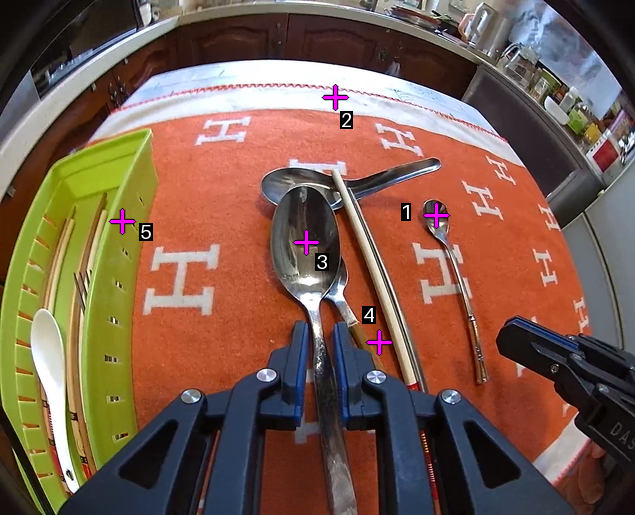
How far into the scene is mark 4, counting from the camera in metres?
0.13 m, roughly.

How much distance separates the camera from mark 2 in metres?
Close to 0.24 m.

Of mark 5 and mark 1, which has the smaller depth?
Looks like mark 5.

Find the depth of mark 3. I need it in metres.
0.13 m or so.

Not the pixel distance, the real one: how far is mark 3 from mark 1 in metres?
About 0.11 m apart.

